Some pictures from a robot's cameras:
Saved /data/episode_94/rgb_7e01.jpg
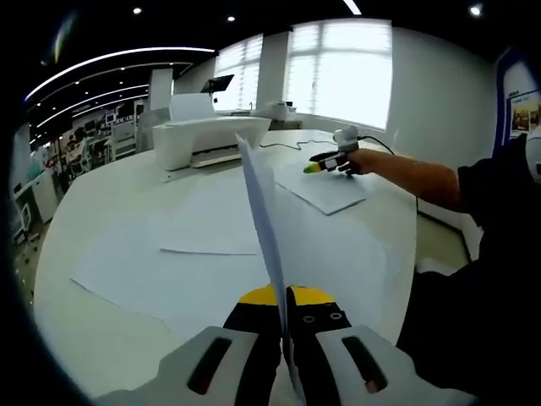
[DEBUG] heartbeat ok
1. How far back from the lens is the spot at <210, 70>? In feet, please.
11.6
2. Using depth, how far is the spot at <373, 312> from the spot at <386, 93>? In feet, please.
8.3
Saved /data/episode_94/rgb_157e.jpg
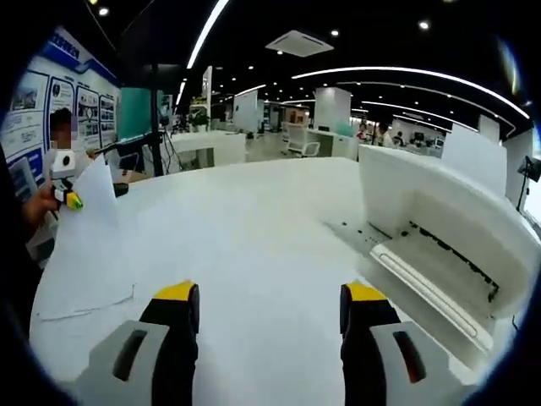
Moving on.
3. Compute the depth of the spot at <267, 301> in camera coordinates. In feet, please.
0.5
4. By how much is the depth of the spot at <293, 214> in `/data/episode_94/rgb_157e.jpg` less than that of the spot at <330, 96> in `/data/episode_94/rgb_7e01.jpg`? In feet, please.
6.2
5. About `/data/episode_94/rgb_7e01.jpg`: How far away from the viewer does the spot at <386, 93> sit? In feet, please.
5.6
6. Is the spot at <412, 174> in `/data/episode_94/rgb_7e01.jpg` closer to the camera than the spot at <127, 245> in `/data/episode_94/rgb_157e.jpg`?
Nope
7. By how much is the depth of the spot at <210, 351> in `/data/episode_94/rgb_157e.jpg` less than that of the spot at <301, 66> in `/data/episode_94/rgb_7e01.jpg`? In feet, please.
7.1
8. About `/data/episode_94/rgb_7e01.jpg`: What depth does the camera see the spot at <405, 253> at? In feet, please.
0.8
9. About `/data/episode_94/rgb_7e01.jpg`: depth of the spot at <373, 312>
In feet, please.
0.5
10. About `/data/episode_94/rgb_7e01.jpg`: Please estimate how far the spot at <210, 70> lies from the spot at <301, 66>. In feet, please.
9.5
